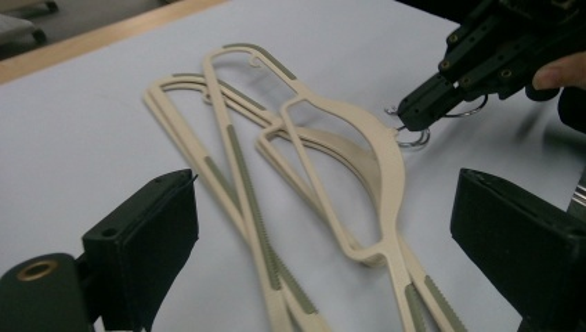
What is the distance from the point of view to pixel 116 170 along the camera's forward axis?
0.26 m

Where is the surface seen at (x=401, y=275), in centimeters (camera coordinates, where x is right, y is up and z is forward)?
(6.9, -7.0, 19.0)

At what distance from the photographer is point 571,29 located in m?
0.18

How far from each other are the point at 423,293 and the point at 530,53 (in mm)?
167

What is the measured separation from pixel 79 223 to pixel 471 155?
338mm

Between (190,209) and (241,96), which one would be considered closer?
(190,209)

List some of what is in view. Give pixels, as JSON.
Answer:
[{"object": "hanger hook", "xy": [416, 143]}]

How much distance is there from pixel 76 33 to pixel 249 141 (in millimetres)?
1780

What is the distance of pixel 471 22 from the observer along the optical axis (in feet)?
0.70

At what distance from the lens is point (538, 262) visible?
6.6cm

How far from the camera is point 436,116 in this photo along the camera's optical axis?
217 mm

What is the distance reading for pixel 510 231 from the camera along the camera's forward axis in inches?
2.87

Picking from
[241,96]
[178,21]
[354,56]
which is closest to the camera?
[241,96]

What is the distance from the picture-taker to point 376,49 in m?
0.39

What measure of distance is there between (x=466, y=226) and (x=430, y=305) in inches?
5.06

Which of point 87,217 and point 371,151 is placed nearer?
point 87,217

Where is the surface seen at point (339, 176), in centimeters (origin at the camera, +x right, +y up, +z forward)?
(4.0, -0.9, 26.0)

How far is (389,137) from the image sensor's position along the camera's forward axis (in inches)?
8.67
